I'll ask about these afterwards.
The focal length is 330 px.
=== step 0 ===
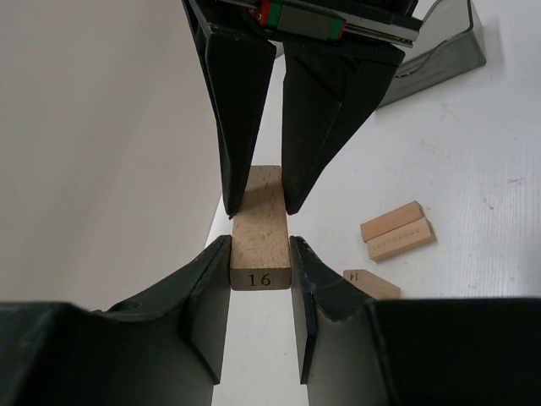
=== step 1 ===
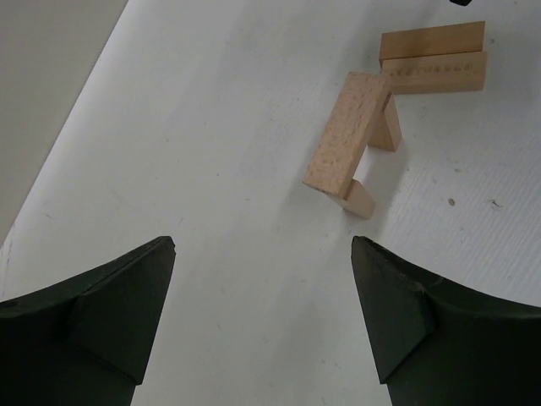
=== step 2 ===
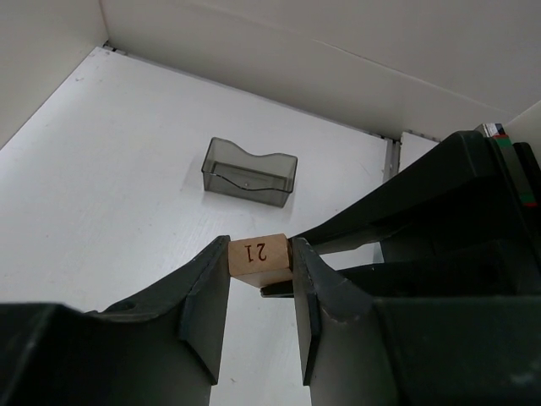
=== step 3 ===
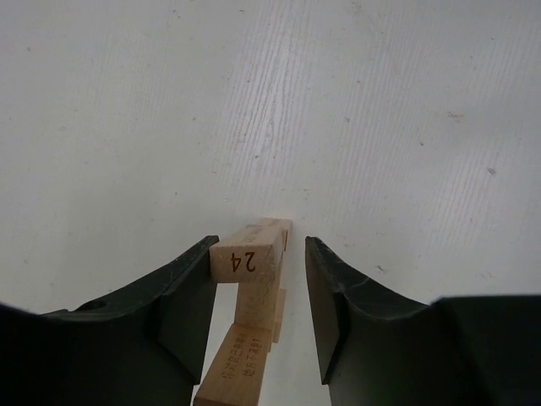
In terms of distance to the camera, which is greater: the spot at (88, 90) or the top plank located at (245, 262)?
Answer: spot at (88, 90)
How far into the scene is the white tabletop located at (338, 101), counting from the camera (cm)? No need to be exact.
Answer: 27
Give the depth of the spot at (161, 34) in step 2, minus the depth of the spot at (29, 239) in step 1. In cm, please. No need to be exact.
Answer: 27
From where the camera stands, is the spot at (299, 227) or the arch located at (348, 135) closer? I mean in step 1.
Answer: arch located at (348, 135)
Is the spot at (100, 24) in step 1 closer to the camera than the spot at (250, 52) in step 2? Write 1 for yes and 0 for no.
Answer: 1
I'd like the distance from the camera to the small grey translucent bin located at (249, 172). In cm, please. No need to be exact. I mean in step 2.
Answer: 65
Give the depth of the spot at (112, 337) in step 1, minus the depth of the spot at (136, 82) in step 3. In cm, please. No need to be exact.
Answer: -19
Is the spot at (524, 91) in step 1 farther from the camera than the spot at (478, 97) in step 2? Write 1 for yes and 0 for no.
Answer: 0
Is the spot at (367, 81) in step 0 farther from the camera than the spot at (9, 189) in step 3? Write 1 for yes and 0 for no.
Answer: 0
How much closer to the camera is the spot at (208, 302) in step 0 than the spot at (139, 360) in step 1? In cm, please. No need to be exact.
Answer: 4
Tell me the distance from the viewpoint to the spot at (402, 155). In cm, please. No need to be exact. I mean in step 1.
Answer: 26
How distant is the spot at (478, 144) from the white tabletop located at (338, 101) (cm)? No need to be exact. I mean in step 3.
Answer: 12
